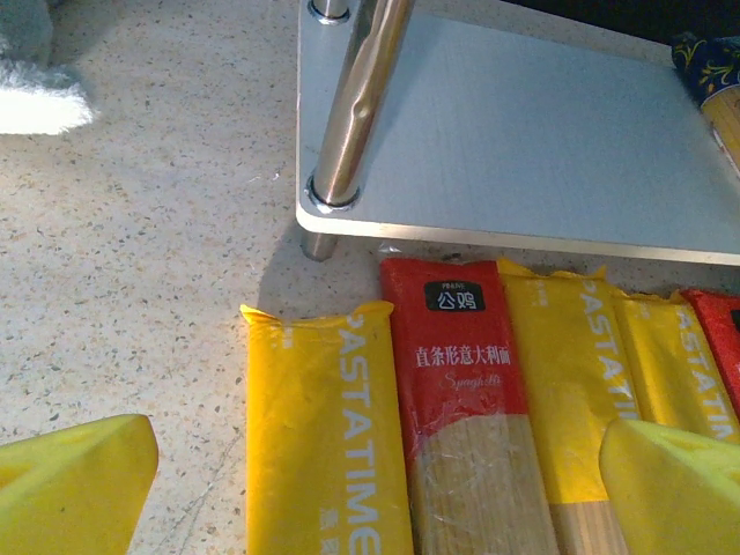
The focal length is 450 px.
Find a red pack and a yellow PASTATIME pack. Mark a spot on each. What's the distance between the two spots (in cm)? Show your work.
Red pack: pixel (718, 311), depth ≈ 34.6 cm
Yellow PASTATIME pack: pixel (567, 330), depth ≈ 29.8 cm
Gap across the image ≈ 14.0 cm
Depth gap = 34.6 − 29.8 = 4.8 cm
Total distance = √(gap across the image² + depth gap²) = √(14.0² + 4.8²) = 14.8 cm
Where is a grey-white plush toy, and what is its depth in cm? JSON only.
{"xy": [44, 101], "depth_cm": 23.8}
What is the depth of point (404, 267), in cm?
29.1
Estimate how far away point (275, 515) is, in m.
0.214
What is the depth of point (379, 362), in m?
0.258
